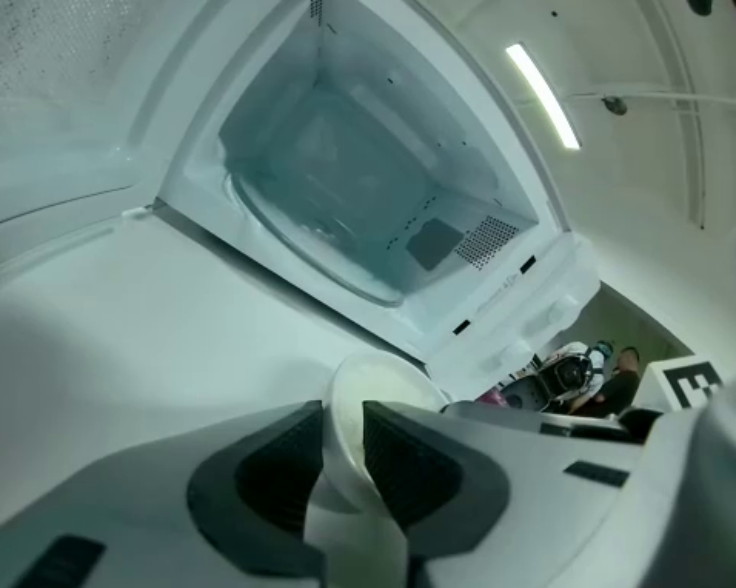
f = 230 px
I'm trying to figure out if the spot at (179, 119) or the spot at (450, 223) is closer to the camera. Which?
The spot at (179, 119)
Who is nearer to the camera, the spot at (545, 391) or the spot at (424, 297)?
The spot at (424, 297)
What's the distance to the spot at (248, 145) from the camera position?
0.263 m
From the camera's point of view, is the spot at (422, 100) more than 0.1 m away? (Y/N)
Y
Guess how far the spot at (461, 350) is from the lens.
0.262 m
